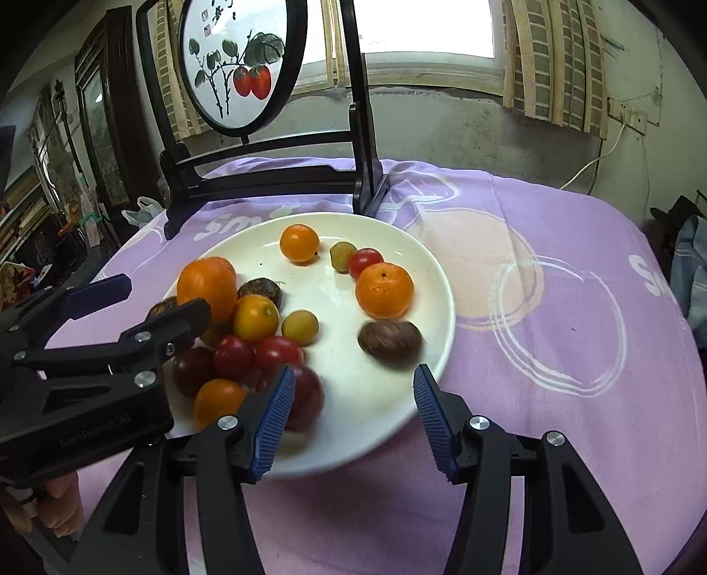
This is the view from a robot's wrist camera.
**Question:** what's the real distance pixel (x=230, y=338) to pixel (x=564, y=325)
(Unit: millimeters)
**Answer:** Around 255 mm, point to point.

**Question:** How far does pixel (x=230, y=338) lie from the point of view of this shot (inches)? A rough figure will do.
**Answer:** I'd estimate 6 in.

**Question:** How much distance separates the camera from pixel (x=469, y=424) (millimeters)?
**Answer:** Maybe 75 mm.

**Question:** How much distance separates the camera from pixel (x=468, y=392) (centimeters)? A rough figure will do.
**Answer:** Roughly 17 cm.

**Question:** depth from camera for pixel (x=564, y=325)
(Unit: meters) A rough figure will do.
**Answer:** Looks like 0.18 m.

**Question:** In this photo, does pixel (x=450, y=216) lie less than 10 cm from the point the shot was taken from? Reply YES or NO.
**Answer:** NO.

